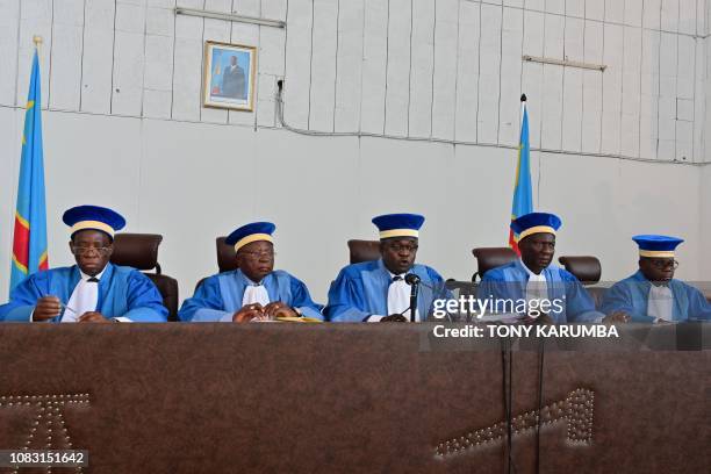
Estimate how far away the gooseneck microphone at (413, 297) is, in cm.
199.9
